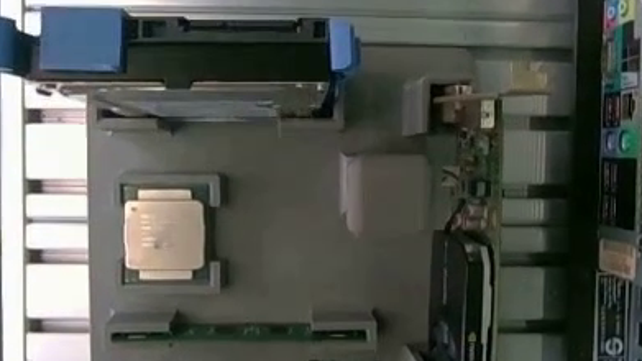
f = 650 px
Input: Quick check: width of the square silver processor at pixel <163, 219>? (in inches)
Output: Around 1.7in across.
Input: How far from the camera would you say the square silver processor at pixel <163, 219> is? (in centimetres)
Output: Estimated at 34.8cm.
